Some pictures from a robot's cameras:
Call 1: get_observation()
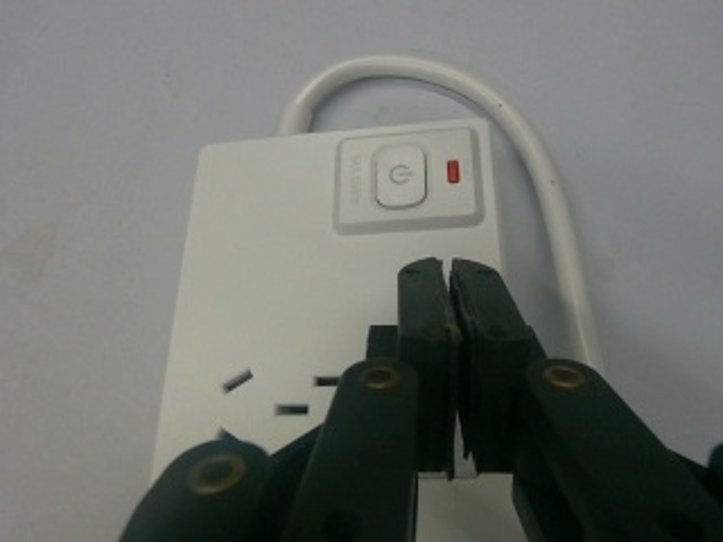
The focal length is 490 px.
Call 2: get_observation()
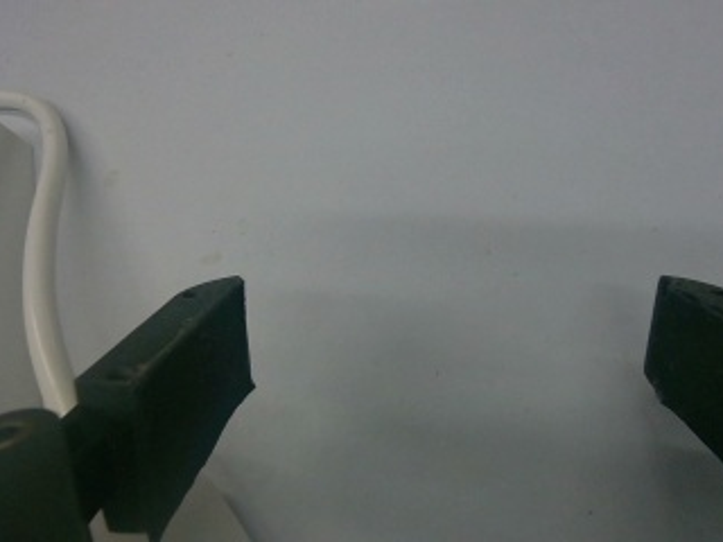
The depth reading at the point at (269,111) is 173 millimetres.
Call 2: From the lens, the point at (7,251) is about 157 millimetres away.
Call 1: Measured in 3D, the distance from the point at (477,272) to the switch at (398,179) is 45 millimetres.
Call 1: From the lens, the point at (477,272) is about 92 millimetres away.
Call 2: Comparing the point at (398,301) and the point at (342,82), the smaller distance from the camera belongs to the point at (398,301).
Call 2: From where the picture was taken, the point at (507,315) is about 117 millimetres away.
